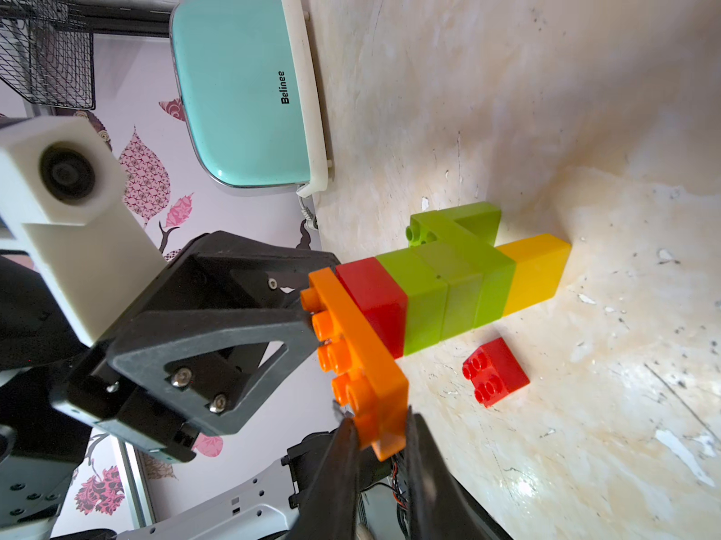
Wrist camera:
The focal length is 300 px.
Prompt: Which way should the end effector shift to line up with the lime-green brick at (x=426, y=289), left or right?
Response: Right

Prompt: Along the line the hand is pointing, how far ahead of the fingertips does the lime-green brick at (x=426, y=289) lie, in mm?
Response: About 44 mm

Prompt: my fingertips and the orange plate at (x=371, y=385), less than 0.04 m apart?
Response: Yes

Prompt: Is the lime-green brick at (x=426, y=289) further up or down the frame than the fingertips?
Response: Up

